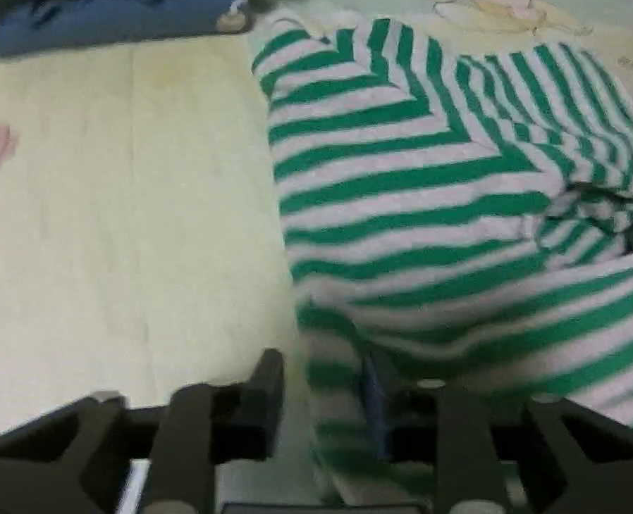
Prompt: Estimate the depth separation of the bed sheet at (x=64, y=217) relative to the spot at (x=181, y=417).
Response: 5.8 in

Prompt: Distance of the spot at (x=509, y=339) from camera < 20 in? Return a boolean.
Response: true

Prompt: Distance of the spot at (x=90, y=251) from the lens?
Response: 8.9 in

